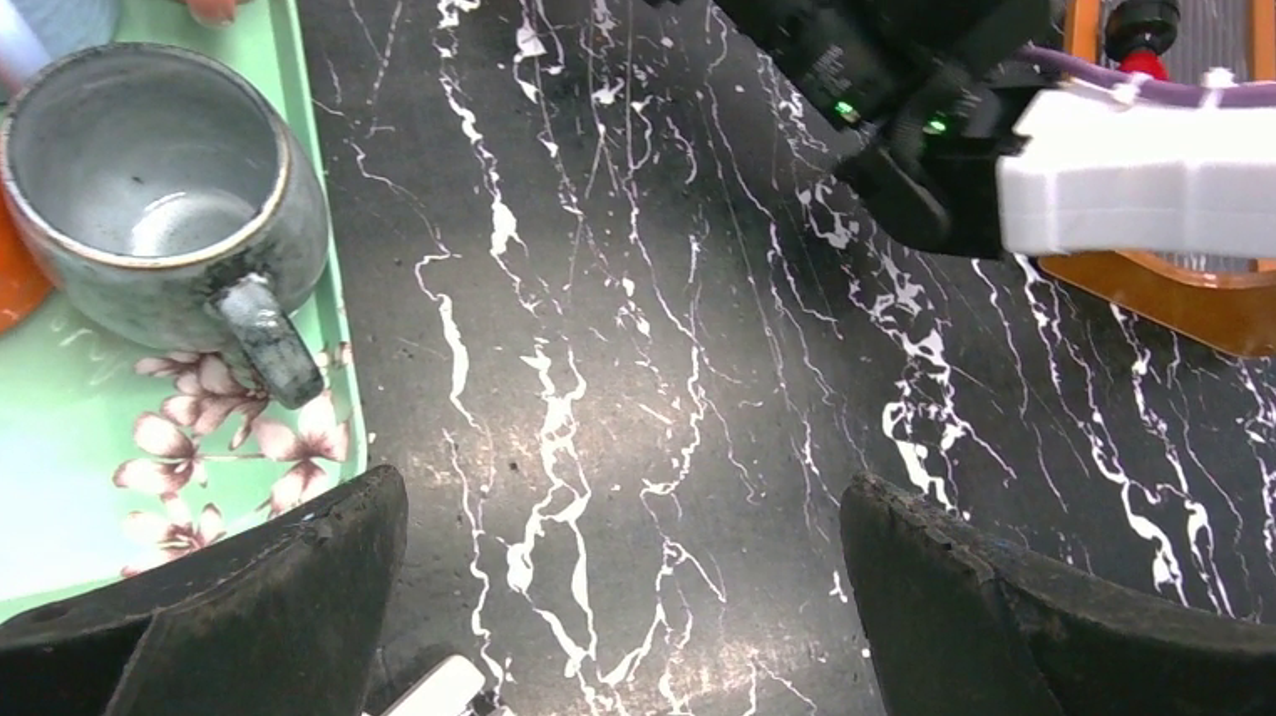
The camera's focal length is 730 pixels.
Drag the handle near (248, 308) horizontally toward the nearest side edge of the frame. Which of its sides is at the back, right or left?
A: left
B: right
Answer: B
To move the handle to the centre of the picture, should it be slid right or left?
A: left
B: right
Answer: B
